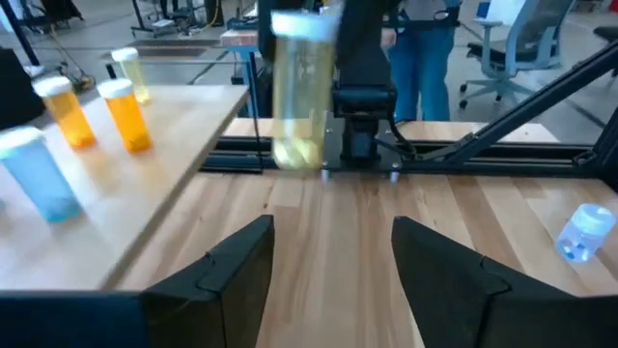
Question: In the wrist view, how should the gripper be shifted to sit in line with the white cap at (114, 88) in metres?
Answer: 0.177 meters left / 0.036 meters up.

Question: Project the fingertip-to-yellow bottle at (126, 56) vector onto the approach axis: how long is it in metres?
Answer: 0.281 meters.

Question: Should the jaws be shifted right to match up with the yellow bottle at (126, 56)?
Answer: No.

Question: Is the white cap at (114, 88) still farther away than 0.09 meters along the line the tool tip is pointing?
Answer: Yes.

